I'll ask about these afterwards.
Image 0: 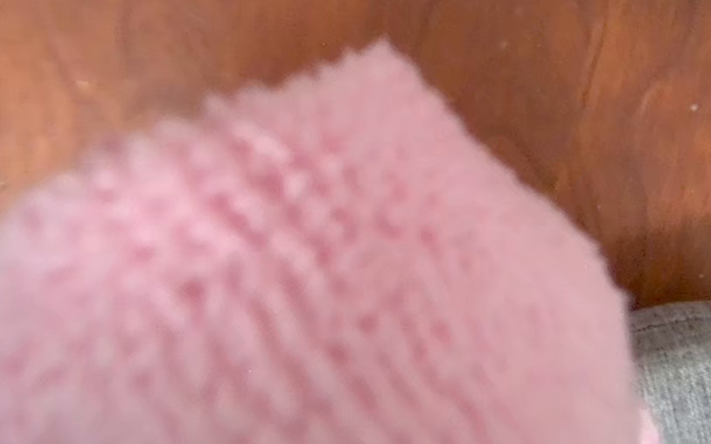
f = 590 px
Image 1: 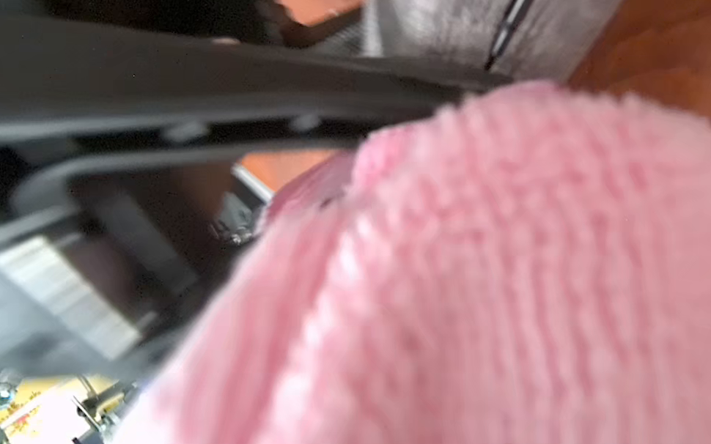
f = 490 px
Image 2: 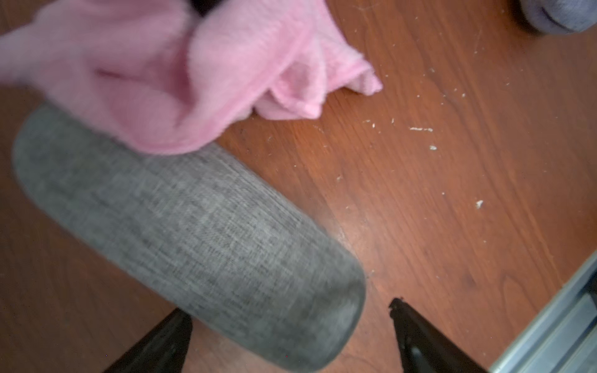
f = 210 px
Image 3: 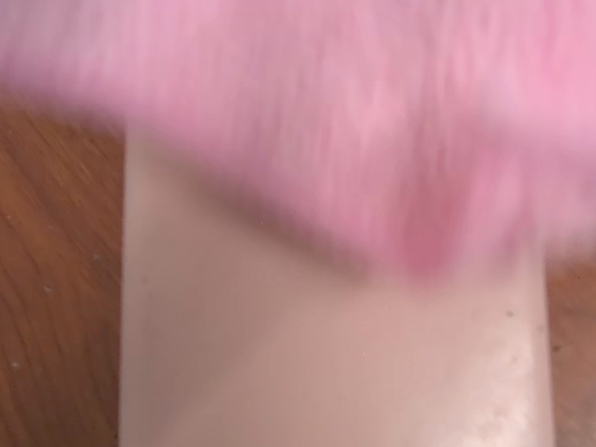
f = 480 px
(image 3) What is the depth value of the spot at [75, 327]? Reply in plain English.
The depth of the spot at [75, 327] is 4.7 inches.
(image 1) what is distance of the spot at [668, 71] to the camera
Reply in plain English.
The distance between the lens and the spot at [668, 71] is 3.7 inches.
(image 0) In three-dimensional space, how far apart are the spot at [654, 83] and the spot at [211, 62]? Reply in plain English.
The spot at [654, 83] and the spot at [211, 62] are 4.2 inches apart.
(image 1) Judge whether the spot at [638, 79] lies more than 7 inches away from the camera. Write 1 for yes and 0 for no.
0
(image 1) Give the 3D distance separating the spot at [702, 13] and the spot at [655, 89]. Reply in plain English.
Measured in 3D, the distance from the spot at [702, 13] to the spot at [655, 89] is 0.8 inches.
